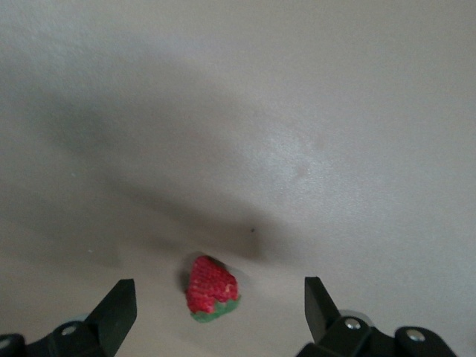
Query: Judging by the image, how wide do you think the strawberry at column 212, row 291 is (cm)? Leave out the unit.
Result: 2.9
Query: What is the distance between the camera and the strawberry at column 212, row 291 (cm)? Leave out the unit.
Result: 16.1
